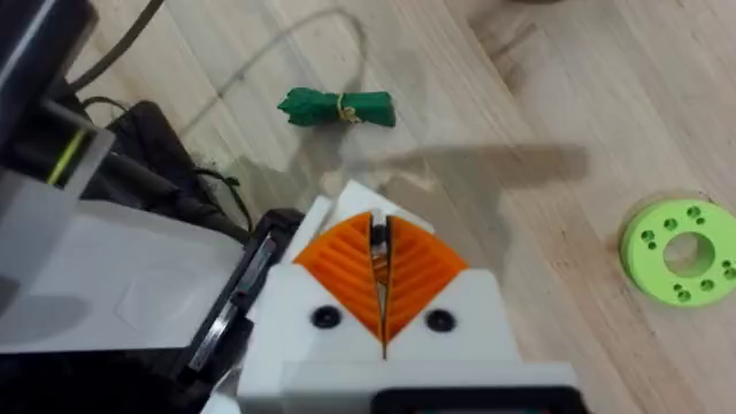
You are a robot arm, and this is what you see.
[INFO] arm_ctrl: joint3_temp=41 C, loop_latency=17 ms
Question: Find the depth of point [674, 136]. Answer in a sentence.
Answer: The depth of point [674, 136] is 34.9 centimeters.

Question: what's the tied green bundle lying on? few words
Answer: a light wood surface

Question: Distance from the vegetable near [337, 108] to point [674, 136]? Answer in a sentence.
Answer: The vector from point [674, 136] to the vegetable near [337, 108] has a length of 28.3 centimeters.

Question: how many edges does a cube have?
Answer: 12 edges

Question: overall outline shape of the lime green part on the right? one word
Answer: round

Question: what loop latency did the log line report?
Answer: 17 ms

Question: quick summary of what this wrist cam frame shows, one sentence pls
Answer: A white gripper with orange ribbed fingers hovers over a light wood surface with a tied dark green bundle and a lime green part with holes in it.

